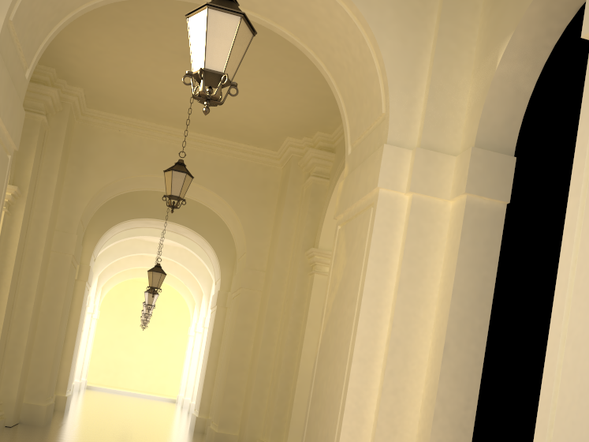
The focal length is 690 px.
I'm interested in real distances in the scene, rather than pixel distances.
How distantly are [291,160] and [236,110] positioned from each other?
172 centimetres

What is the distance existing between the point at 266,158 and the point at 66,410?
8979mm

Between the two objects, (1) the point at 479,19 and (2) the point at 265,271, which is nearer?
(1) the point at 479,19

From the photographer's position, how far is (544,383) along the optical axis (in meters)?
3.39

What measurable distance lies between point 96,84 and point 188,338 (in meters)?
23.4

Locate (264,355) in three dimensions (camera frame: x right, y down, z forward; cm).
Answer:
(-60, 269, 1370)

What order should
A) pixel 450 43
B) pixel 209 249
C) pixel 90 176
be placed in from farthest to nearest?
pixel 209 249
pixel 90 176
pixel 450 43

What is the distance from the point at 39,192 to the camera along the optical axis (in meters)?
13.4

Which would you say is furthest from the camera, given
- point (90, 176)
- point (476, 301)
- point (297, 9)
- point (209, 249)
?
point (209, 249)

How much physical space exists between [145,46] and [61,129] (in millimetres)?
3098

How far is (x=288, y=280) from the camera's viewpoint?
45.9 ft

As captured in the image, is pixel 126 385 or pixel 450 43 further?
pixel 126 385

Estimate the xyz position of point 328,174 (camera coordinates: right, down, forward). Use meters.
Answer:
(0.66, -0.87, 13.96)

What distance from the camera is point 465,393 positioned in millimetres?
6163

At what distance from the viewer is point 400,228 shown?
22.2 ft

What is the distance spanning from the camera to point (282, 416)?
12.8m

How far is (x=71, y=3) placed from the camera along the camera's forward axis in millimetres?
7557

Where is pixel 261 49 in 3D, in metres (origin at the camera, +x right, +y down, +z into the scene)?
(-0.52, -2.56, 11.18)

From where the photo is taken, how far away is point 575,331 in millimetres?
3265

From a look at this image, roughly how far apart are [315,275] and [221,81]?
28.0ft

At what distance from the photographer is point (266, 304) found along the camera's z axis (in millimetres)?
14153

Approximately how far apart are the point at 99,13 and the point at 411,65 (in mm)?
5718

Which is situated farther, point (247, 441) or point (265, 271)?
point (265, 271)
